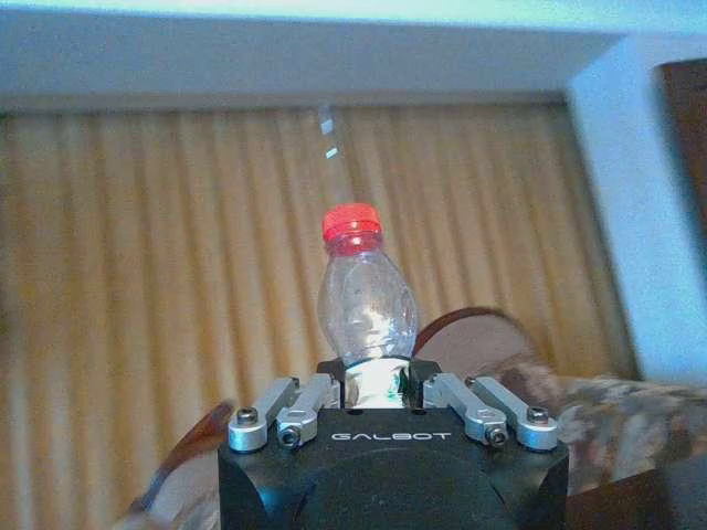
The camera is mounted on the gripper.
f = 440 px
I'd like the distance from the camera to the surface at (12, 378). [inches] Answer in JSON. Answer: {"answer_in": 67.0}
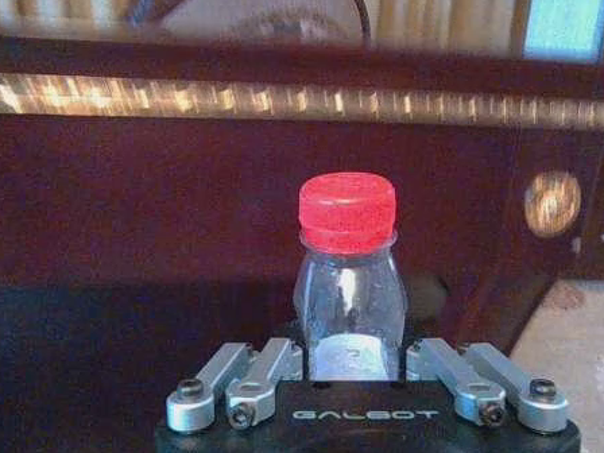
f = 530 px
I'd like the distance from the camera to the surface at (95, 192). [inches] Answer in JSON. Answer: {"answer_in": 12.2}
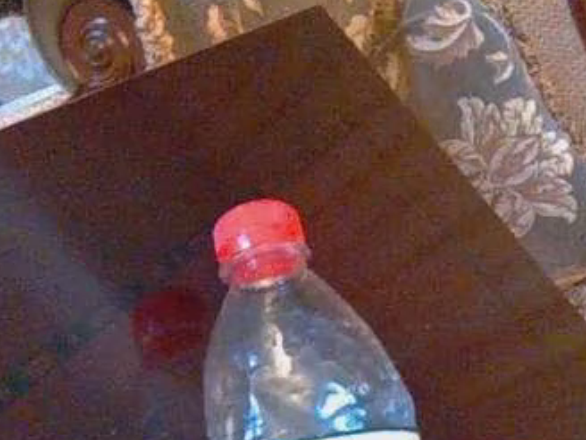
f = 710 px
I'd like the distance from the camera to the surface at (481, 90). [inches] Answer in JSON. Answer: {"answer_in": 51.9}
